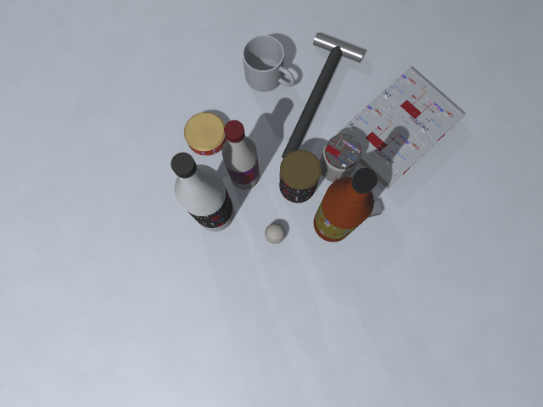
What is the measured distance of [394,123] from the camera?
0.826 m

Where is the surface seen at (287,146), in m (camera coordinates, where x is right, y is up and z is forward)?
(0.032, 0.116, 0.821)

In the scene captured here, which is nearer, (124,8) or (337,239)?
(337,239)

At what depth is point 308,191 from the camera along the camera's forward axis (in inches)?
28.89

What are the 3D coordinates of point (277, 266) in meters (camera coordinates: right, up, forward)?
(0.012, -0.122, 0.785)

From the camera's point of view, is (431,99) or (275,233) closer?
(275,233)

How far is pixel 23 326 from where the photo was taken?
2.502 feet

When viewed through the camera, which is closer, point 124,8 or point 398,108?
point 398,108

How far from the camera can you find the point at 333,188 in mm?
611

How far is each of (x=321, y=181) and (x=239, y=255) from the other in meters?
0.223

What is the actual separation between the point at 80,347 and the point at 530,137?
0.986 meters

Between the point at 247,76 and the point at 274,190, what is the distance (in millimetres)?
246

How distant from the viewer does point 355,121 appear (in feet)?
2.717

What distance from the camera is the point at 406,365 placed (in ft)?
2.434

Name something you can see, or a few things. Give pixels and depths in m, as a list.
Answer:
- book [401, 125]: 0.825 m
- can [299, 175]: 0.713 m
- hammer [321, 84]: 0.847 m
- jar [340, 157]: 0.735 m

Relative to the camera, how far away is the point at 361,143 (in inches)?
32.15

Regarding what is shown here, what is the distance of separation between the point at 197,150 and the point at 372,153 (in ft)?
1.154

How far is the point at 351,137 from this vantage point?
744mm
